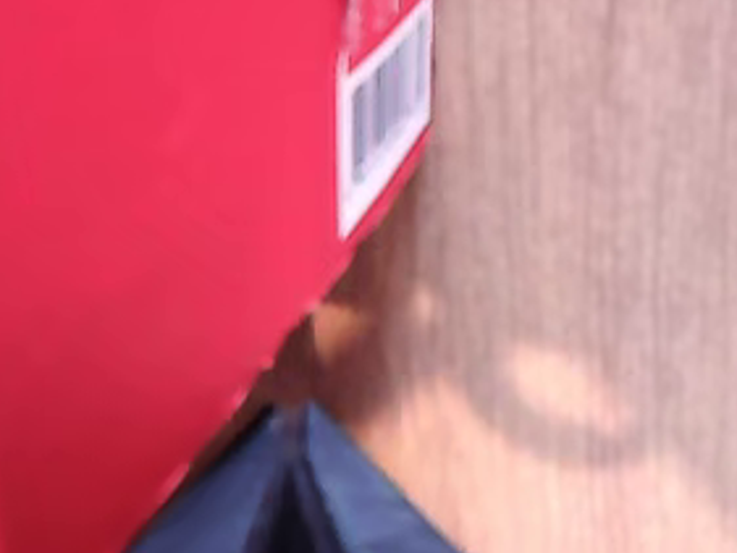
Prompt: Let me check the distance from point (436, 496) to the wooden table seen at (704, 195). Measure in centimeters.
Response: 7.1 cm.

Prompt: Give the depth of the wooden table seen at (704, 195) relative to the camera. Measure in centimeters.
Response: 17.4 cm.

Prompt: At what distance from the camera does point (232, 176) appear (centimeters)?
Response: 10.7 cm.

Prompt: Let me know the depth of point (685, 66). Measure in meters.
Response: 0.168 m.

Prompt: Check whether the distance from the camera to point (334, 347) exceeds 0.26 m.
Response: Nope.

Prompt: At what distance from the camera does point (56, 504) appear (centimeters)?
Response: 8.8 cm.

